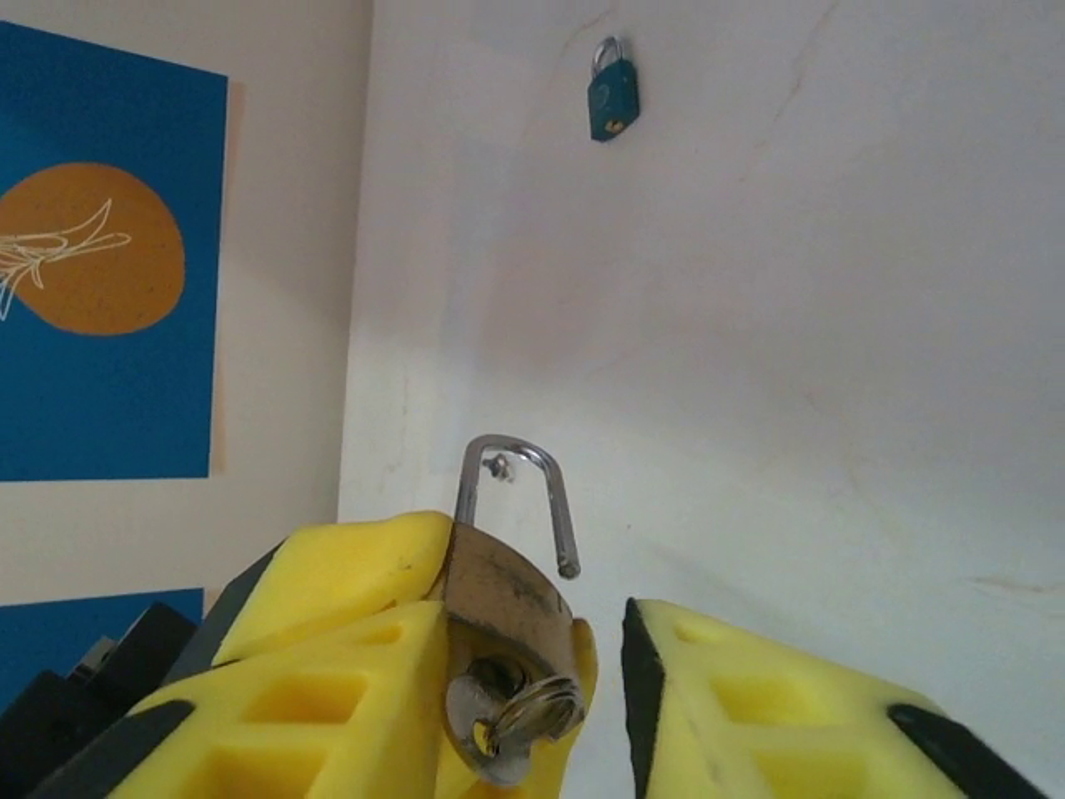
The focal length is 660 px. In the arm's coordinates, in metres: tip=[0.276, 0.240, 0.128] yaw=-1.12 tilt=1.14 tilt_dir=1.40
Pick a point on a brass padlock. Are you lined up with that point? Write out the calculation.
Brass padlock: pixel (516, 698)
Where the gripper would land, going straight down: (538, 633)
Offset right in the picture ≈ -0.005 m
Offset up in the picture ≈ -0.010 m
Picture right, in the arm's axes = (cos(yaw), sin(yaw)) = (cos(-1.12), sin(-1.12)) = (0.436, -0.900)
Picture up, in the arm's axes = (-sin(yaw), cos(yaw)) = (0.900, 0.436)
Move = offset right × picture right + offset up × picture up = -0.005 × (0.436, -0.900) + (-0.010) × (0.900, 0.436) = (-0.011, 0.000) m
Goal = tip + move = (0.276, 0.240) + (-0.011, 0.000) = (0.265, 0.240) m
Length of the move = √((-0.011)² + 0.000²) = 0.011 m
Lined up (within 0.02 m)? 0.011 < 0.02, so yes
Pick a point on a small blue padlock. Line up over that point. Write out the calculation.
Small blue padlock: pixel (611, 90)
Where the gripper would land, going straight down: (538, 633)
Offset right in the picture ≈ -0.126 m (measured parallel to the ground, though from here the point appears right of the landing spot)
Offset up in the picture ≈ 0.179 m
Picture right, in the arm's axes = (cos(yaw), sin(yaw)) = (cos(-1.12), sin(-1.12)) = (0.436, -0.900)
Picture up, in the arm's axes = (-sin(yaw), cos(yaw)) = (0.900, 0.436)
Move = offset right × picture right + offset up × picture up = -0.126 × (0.436, -0.900) + 0.179 × (0.900, 0.436) = (0.106, 0.191) m
Goal = tip + move = (0.276, 0.240) + (0.106, 0.191) = (0.382, 0.431) m
Length of the move = √(0.106² + 0.191²) = 0.218 m
Already lined up (within 0.02 m)? 0.218 ≥ 0.02, so no
